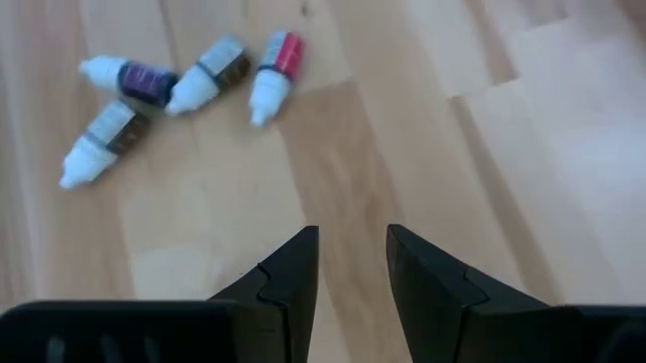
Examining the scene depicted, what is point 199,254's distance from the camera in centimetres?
15.7

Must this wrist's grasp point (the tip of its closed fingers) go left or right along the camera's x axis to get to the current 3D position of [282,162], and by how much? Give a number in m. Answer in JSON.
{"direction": "left", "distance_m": 0.032}

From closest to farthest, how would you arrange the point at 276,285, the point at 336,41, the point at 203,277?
1. the point at 276,285
2. the point at 203,277
3. the point at 336,41

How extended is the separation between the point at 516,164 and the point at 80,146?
0.213 metres

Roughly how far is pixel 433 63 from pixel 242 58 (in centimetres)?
10.2

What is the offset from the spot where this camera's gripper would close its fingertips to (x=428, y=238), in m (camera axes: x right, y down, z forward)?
(0.040, 0.007, 0.050)

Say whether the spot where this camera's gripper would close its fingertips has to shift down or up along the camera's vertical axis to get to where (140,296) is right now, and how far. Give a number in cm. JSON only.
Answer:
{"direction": "down", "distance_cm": 3.4}

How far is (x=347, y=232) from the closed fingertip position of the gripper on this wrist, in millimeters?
50

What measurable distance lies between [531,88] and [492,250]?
0.092 m

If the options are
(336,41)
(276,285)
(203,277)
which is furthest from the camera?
(336,41)

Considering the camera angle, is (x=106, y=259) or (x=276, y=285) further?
(x=106, y=259)

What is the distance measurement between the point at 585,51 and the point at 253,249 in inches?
8.29

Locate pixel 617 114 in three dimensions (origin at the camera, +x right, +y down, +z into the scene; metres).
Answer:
(0.157, -0.038, 0.174)

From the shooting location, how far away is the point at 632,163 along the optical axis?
16.9 centimetres

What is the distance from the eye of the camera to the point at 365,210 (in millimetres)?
162

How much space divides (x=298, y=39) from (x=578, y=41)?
158 millimetres

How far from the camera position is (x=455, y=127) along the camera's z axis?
171 mm

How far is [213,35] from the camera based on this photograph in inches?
7.08

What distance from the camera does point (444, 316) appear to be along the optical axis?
0.065m

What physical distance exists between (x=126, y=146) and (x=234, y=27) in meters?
0.086

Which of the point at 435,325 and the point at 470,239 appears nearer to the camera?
the point at 435,325

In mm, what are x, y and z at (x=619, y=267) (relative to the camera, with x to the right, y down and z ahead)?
(144, 41, 158)

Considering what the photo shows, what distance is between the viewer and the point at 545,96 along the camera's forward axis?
0.176 m

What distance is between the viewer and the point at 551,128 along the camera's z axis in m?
0.172

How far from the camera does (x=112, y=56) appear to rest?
17.7 centimetres

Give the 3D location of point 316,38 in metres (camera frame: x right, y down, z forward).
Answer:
(-0.005, -0.081, 0.180)

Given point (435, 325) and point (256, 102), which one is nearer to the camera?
point (435, 325)
